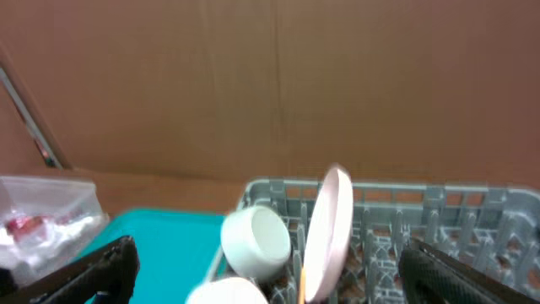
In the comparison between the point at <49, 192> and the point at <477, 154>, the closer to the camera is the point at <477, 154>.
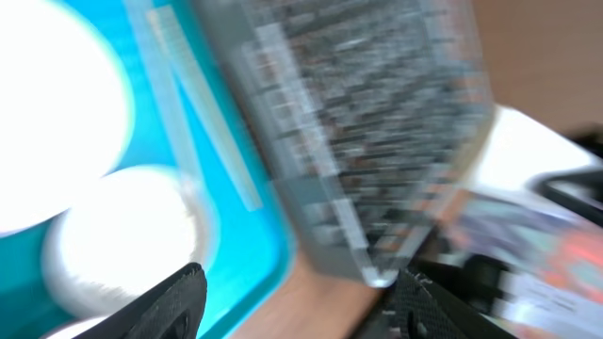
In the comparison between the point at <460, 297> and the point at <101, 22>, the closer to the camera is the point at <101, 22>.
